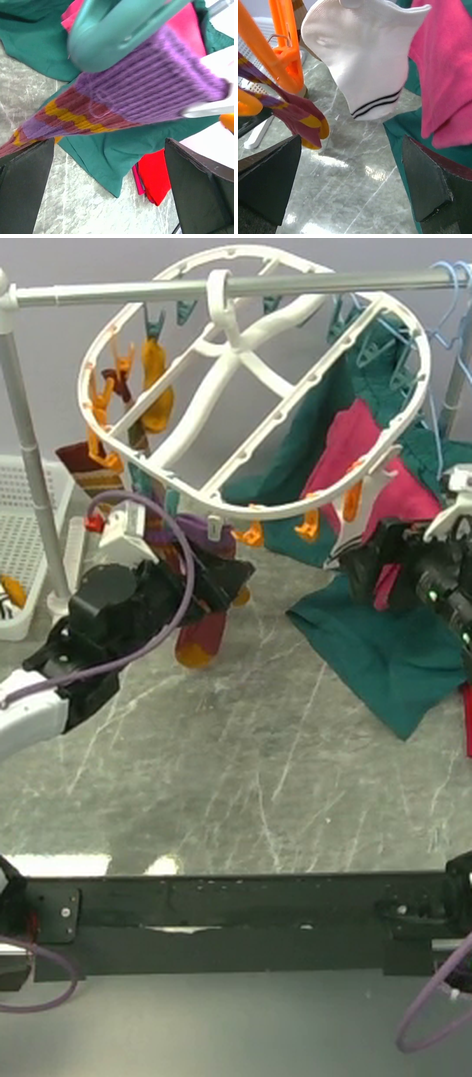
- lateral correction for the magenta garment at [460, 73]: 4.1 in right
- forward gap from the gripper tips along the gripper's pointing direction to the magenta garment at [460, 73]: 2.7 in
